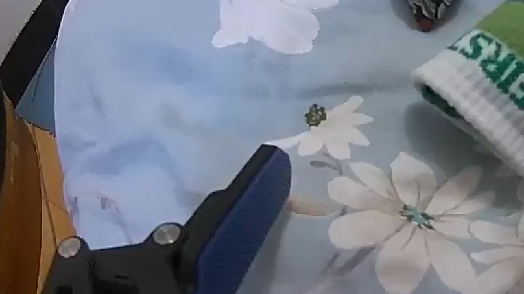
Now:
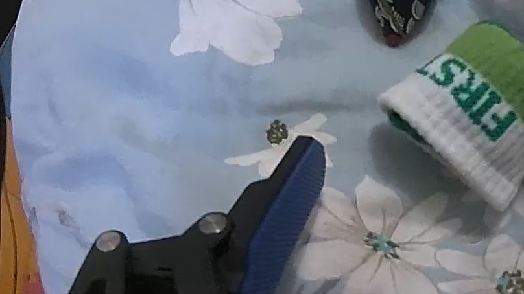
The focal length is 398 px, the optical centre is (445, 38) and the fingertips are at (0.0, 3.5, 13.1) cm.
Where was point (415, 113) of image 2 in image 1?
[446, 84]
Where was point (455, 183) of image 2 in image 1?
[488, 157]
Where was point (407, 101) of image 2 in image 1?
[438, 74]
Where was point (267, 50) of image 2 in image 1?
[305, 39]
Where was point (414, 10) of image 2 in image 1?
out of view
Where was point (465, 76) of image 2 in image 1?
[493, 49]
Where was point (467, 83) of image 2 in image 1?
[495, 54]
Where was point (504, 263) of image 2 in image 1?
out of view
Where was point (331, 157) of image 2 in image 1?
[367, 135]
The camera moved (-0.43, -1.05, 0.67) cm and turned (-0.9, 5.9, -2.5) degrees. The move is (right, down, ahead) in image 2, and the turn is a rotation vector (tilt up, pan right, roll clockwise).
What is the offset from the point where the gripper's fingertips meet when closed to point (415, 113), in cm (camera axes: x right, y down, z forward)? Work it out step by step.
In image 1: (446, 84)
Lens distortion: small
Without the rotation = (446, 84) rotated by (0.9, -5.9, 2.5) degrees = (403, 77)
Disparity in y = 77 − 113 = -36 px
Pixels from centre = 77 − 38 = 39 px
Depth = (focal length × move down − pixels from centre × move ahead) ÷ disparity = (398 × (-1.05) − 39 × 0.67) ÷ (-36) = (-417.9 − 26.13) ÷ (-36) = -444.03 ÷ (-36) = 12.3 cm
Right of the camera = (x − centre x) × depth ÷ focal length = (415 − 445) × 12.3 ÷ 398 = -0.9 cm
Down from the camera = (y − centre y) × depth ÷ focal length = (113 − 38) × 12.3 ÷ 398 = 2.3 cm
Offset = (right, down, depth) − fingertips = (-0.9, 2.3, 12.3) − (0.0, 3.5, 13.1) = (-0.9, -1.2, -0.8) cm
Between the fingers? maybe
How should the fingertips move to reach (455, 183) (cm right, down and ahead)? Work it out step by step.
In image 1: (488, 157)
Lens distortion: too large to triangulate
Depth ≈ 13.7 cm
Right of the camera ≈ 0.4 cm
Down from the camera ≈ 5.3 cm
Offset = (right, down, depth) − fingertips = (0.4, 5.3, 13.7) − (0.0, 3.5, 13.1) = (0.4, 1.8, 0.6) cm
Between the fingers? no
